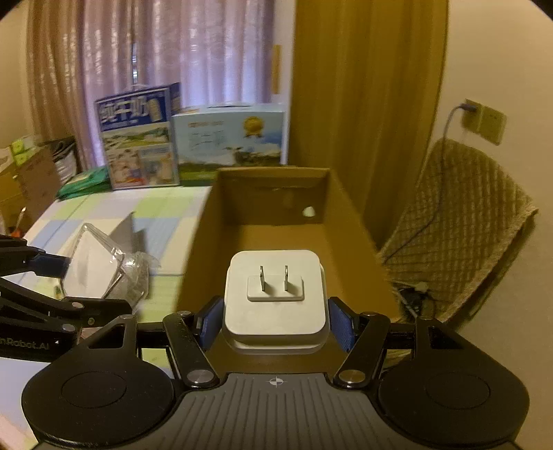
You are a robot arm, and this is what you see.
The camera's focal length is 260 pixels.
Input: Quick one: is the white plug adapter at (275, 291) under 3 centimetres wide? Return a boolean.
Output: False
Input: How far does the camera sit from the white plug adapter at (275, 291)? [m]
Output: 0.131 metres
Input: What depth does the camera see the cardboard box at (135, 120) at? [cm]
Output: 54.5 centimetres
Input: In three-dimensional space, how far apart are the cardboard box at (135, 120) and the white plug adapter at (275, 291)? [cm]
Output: 64.0 centimetres
